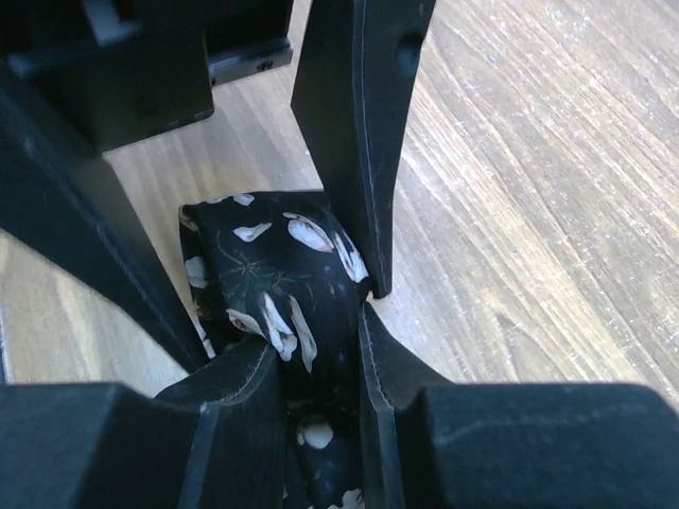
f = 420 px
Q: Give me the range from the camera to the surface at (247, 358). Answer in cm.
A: 9.4
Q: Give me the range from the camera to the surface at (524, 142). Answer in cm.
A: 20.1
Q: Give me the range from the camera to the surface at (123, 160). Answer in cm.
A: 19.6
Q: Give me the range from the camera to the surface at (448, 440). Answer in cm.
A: 3.3
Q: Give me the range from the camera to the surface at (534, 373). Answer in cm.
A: 15.7
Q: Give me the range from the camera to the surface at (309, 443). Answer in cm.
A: 12.7
